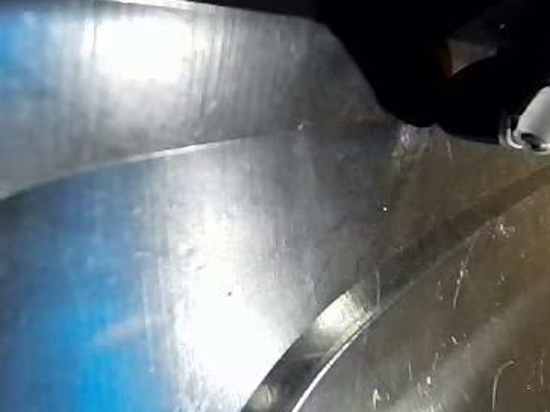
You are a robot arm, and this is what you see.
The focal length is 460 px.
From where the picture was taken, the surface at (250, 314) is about 0.09m away.
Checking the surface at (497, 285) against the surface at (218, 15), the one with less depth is the surface at (218, 15).
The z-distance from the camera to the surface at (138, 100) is 0.07m.
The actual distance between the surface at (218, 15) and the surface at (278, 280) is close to 0.05m.
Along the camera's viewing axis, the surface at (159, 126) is 0.07m out.
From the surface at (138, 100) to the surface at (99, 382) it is 0.05m.
